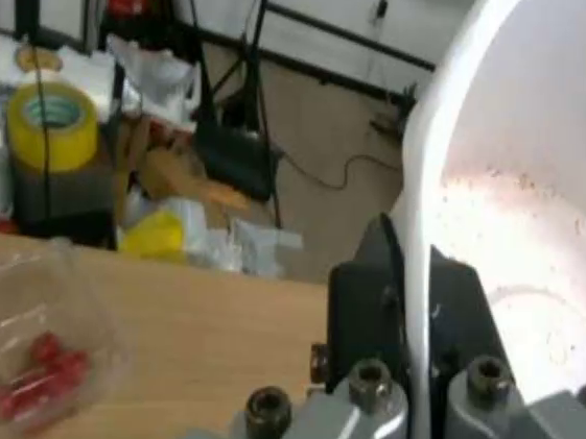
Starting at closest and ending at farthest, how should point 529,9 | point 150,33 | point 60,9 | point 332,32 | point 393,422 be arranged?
point 393,422
point 529,9
point 60,9
point 150,33
point 332,32

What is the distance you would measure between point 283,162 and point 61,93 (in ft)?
5.08

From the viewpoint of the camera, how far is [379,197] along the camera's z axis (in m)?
2.53

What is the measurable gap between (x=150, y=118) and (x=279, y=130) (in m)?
0.95

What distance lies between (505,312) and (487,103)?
2.59 inches

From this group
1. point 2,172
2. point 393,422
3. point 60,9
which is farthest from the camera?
point 60,9

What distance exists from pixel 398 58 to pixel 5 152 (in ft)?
8.19

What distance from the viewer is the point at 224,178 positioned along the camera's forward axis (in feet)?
6.61

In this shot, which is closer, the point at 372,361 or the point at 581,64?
the point at 372,361

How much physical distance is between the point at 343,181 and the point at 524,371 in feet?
7.58

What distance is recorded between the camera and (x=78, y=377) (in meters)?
0.48

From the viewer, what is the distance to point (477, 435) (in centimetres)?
9.2

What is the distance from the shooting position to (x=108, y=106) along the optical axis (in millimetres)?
1120

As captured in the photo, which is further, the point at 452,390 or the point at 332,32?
the point at 332,32

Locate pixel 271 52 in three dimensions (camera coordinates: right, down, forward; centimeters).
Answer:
(-11.2, -70.2, 291.5)

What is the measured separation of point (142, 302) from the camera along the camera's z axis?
1.900 ft

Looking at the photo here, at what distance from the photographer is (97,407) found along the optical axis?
1.598 ft

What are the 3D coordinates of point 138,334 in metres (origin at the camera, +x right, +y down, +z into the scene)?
(-0.161, 0.092, 0.550)

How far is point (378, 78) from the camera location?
3080 millimetres

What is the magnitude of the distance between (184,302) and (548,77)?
473 mm

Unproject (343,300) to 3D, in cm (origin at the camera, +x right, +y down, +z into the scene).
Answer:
(1.3, 1.5, 12.3)

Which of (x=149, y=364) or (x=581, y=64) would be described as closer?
(x=581, y=64)

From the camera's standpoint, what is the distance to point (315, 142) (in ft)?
8.65
